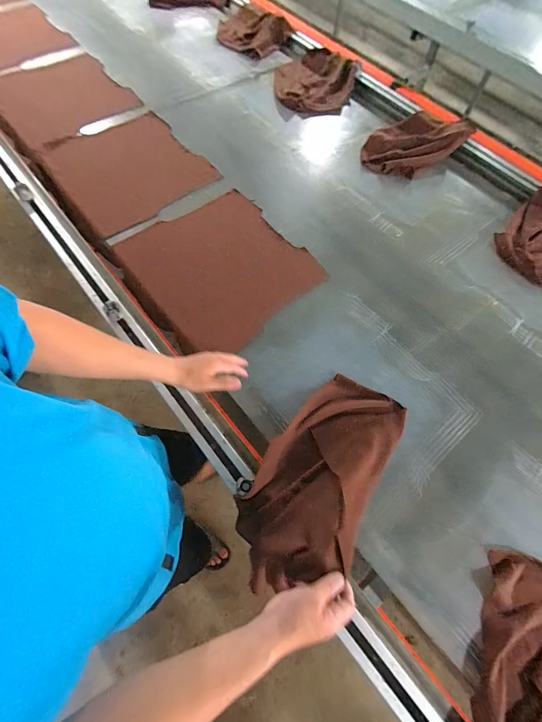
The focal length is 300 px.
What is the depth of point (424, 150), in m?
1.01
